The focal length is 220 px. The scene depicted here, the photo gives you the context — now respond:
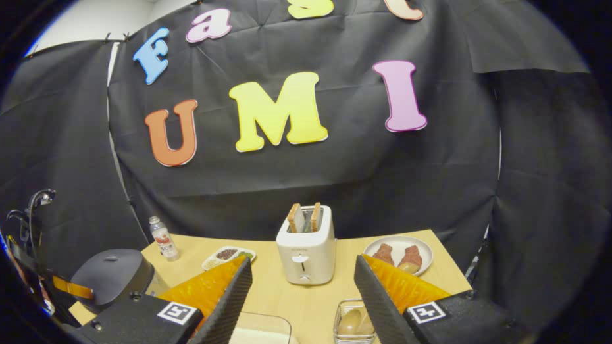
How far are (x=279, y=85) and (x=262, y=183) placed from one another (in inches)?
17.32

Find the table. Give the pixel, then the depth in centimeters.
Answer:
(313, 312), 37.4 centimeters

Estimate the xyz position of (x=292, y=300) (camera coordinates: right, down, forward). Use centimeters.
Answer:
(-3.0, 35.0, 42.4)

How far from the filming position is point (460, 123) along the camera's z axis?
0.682 metres

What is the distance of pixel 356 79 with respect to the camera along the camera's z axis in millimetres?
727

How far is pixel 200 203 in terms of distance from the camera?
33.29 inches

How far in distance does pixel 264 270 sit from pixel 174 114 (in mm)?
808

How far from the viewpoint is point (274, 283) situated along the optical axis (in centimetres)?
49.7

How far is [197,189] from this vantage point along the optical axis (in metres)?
0.837

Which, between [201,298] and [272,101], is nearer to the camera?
[201,298]

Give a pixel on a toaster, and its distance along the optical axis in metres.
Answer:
(306, 252), 0.445 metres

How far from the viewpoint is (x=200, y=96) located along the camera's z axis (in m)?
0.773

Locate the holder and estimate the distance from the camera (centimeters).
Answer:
(354, 326), 25.5 centimeters

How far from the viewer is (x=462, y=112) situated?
2.201 feet

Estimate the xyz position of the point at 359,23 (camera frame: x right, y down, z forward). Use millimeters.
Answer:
(236, -730, 675)

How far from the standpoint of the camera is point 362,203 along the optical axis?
31.15 inches

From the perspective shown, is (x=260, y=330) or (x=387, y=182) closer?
(x=260, y=330)

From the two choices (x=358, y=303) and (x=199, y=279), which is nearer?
(x=199, y=279)

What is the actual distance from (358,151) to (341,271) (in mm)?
473

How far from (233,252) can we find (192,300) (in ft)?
2.173
